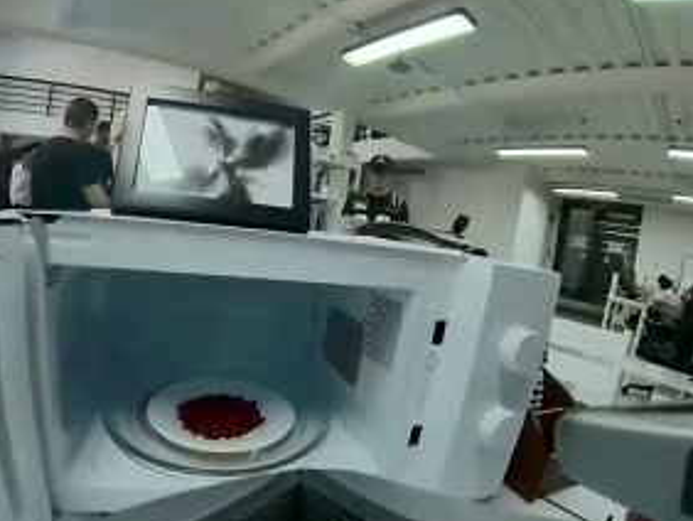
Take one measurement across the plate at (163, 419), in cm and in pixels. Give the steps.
Real size ≈ 15.1 cm
Opposite edges: (146, 416), (293, 416)
Size in the image = 293 - 146 = 147 px
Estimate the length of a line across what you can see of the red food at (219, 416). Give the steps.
Real size ≈ 8.8 cm
Opposite edges: (178, 416), (264, 416)
Size in the image = 264 - 178 = 86 px
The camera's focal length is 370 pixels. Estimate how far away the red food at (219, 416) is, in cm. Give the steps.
Depth = focal length × real size / size in the image = 370 × 8.8 / 86 = 37.9 cm
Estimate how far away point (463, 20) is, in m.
1.89
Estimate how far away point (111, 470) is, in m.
0.27
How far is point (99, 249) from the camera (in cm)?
21.7
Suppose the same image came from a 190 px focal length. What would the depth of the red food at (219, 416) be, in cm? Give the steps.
Depth = focal length × real size / size in the image = 190 × 8.8 / 86 = 19.4 cm
